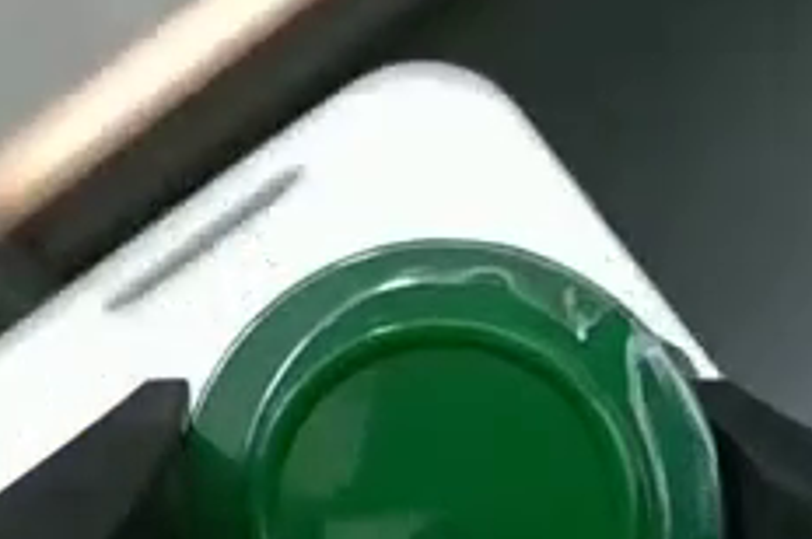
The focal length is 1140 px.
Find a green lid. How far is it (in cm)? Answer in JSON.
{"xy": [453, 498], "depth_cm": 8.9}
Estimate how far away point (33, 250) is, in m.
0.310
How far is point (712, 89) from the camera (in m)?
0.309
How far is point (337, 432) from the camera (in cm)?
9.1
